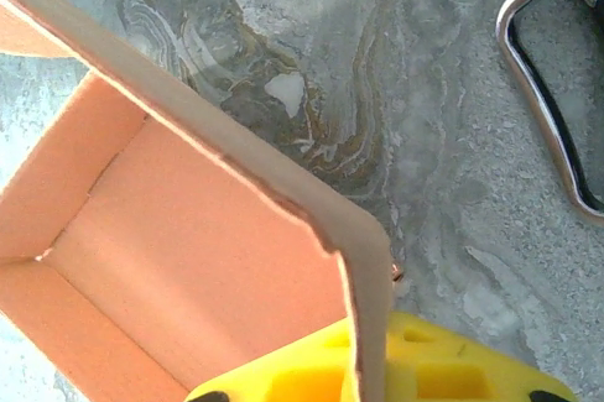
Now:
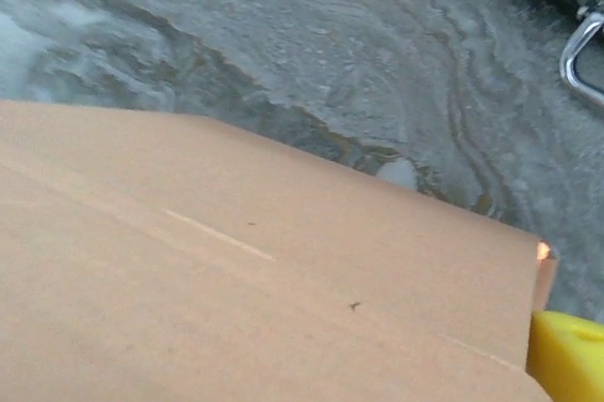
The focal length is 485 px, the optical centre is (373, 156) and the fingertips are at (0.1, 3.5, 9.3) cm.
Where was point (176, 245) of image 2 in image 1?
out of view
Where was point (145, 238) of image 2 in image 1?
out of view
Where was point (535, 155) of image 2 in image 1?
[426, 111]
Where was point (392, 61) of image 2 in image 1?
out of view
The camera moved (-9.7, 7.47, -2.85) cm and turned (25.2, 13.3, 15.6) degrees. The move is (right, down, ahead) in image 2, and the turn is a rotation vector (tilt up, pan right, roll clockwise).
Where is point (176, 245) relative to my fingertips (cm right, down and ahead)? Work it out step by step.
In image 1: out of view, so can't triangulate
Estimated depth ≈ 8.6 cm
Right of the camera = (x - centre x) · depth / focal length = (176 - 373) · 8.6 / 485 = -3.5 cm
Down from the camera = (y - centre y) · depth / focal length = (245 - 156) · 8.6 / 485 = 1.6 cm
Offset = (right, down, depth) - fingertips = (-3.5, 1.6, 8.6) - (0.1, 3.5, 9.3) = (-3.6, -1.9, -0.7) cm
Would the fingertips close on that exact spot? no
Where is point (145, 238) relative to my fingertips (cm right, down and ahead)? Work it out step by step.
In image 1: out of view, so can't triangulate
Estimated depth ≈ 8.6 cm
Right of the camera = (x - centre x) · depth / focal length = (145 - 373) · 8.6 / 485 = -4.0 cm
Down from the camera = (y - centre y) · depth / focal length = (238 - 156) · 8.6 / 485 = 1.5 cm
Offset = (right, down, depth) - fingertips = (-4.0, 1.5, 8.6) - (0.1, 3.5, 9.3) = (-4.1, -2.0, -0.7) cm
Would the fingertips close on that exact spot? no
